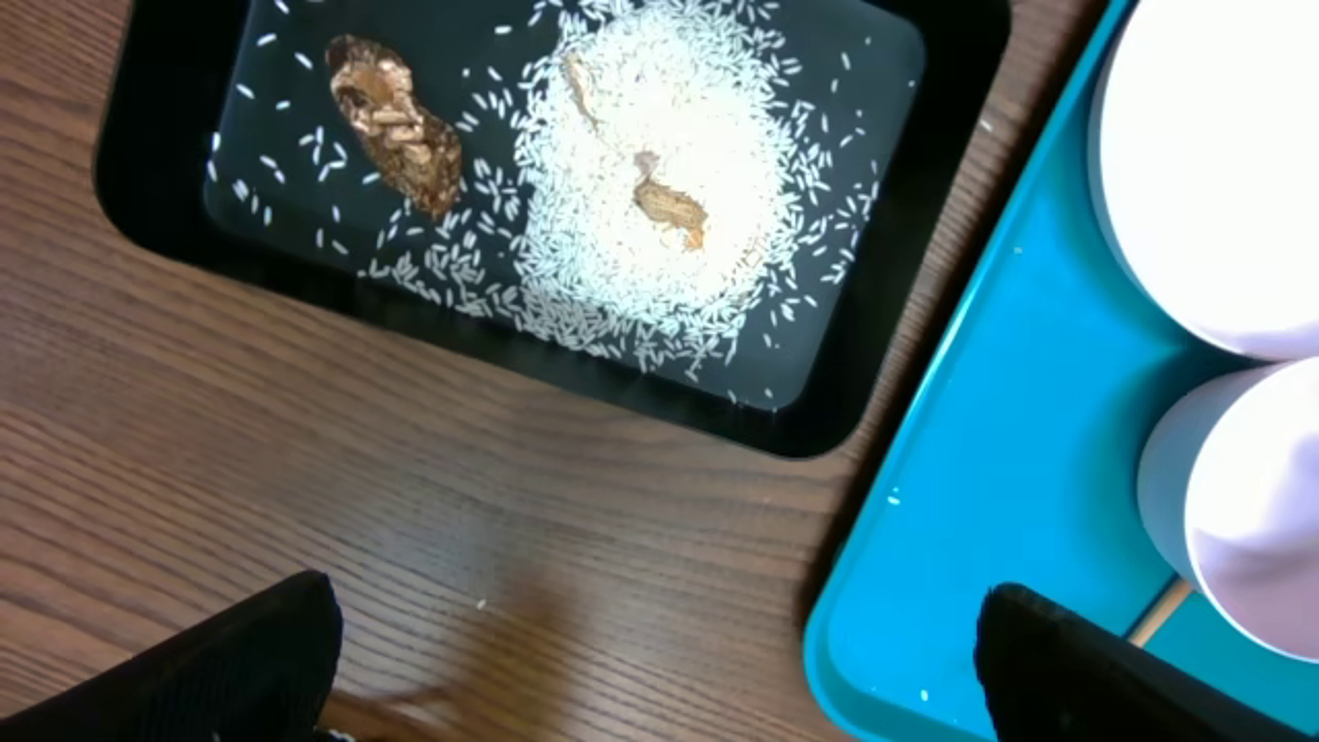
### Please estimate the real-world length of the brown scrap at (404, 135), taking its longest visible dimension. I need it in cm. Format: JSON
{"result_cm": 6.9}

### How far away does the brown scrap at (404, 135) sit from the point where this was shot? I need it in cm. Format: JSON
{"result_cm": 22.9}

### Length of the straight line joining the brown scrap at (404, 135) and the black tray at (172, 95)? I need it in cm. Format: JSON
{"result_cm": 7.8}

### distance camera the black tray
I need it in cm. Format: JSON
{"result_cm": 22.3}

